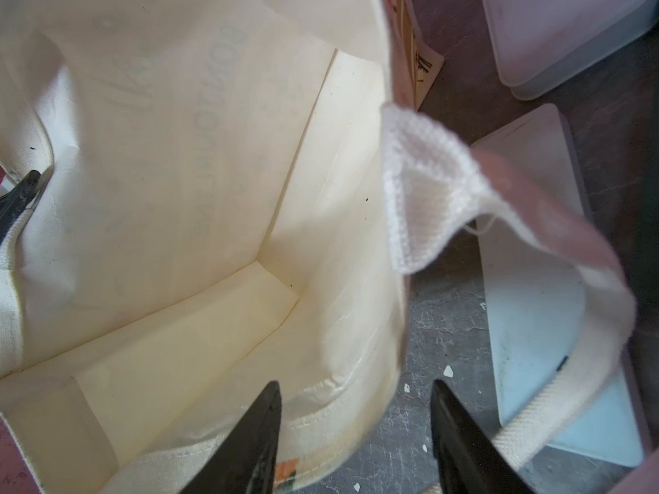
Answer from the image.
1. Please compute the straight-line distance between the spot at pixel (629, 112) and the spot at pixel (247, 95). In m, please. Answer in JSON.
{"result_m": 0.275}
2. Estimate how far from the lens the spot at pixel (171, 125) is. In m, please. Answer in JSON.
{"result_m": 0.226}
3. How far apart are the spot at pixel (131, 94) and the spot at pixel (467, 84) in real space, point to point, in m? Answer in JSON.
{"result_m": 0.285}
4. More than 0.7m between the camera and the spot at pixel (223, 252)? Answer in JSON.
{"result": false}
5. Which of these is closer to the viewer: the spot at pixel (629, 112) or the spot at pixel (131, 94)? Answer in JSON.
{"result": "spot at pixel (629, 112)"}
